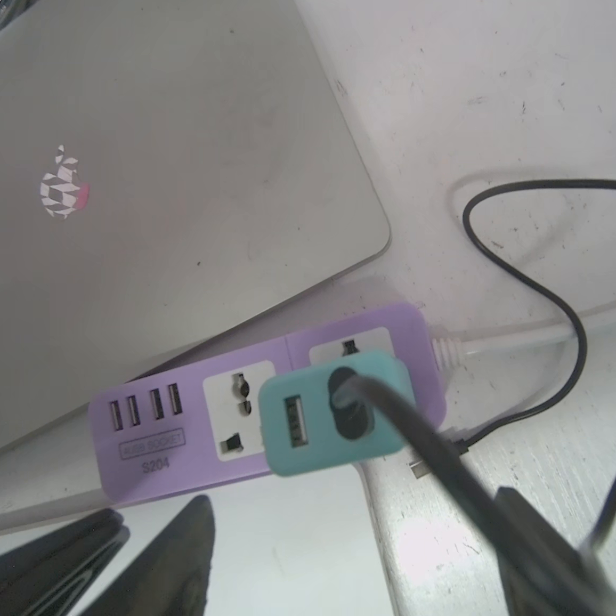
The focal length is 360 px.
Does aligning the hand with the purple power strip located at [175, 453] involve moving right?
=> No.
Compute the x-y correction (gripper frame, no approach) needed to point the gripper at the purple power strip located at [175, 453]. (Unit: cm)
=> left 6.2 and down 3.6
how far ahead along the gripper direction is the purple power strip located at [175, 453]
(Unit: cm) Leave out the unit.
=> 4.9
